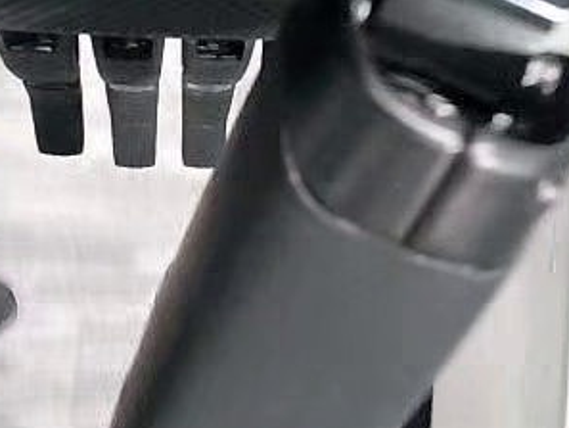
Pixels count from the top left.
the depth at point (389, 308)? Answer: It's 5.4 centimetres away.
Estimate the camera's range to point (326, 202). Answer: Roughly 4.9 centimetres from the viewpoint.
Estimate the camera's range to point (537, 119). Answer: That's 5.3 centimetres.
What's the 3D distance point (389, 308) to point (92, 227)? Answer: About 59.5 centimetres.
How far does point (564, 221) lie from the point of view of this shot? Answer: It's roughly 59.7 centimetres from the lens.
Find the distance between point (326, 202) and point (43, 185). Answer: My estimate is 58.7 centimetres.
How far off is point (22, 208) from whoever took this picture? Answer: It's about 56.3 centimetres away.
